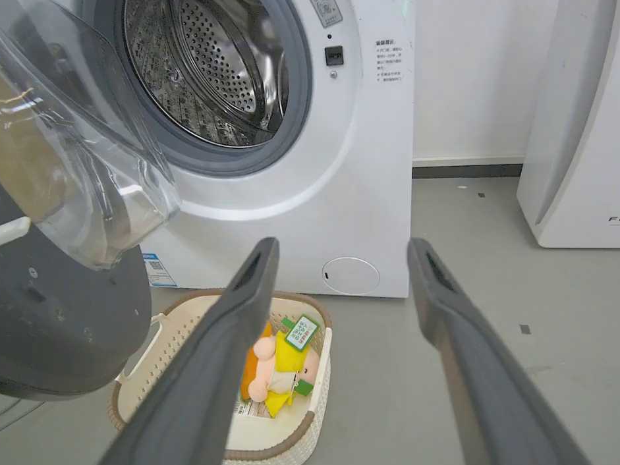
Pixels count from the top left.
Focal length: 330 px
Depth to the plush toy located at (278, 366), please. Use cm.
51.5 cm
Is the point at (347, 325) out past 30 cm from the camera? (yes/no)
Yes
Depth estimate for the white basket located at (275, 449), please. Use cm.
37.8 cm
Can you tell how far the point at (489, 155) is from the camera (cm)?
92.9 cm
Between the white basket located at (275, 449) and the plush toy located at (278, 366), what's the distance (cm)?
14.3 cm
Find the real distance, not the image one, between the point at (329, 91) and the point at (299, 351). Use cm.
39.3 cm
